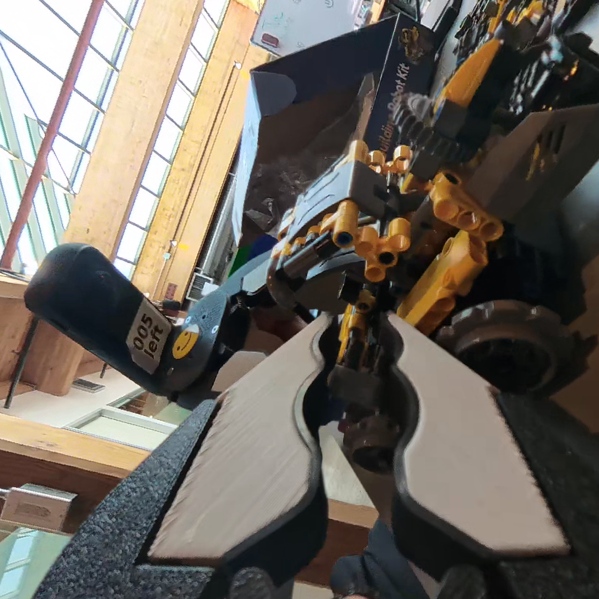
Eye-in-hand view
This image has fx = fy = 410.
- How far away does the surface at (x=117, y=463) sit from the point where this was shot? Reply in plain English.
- The camera is 39.1 inches from the surface at (x=117, y=463).
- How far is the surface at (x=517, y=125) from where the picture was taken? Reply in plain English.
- Depth: 4.6 inches.
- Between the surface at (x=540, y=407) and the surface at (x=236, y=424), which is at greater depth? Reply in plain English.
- My answer is the surface at (x=540, y=407).
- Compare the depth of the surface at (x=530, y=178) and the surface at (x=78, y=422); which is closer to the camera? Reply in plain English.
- It's the surface at (x=530, y=178).
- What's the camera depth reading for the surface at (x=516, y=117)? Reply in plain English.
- I'd say 4.5 inches.
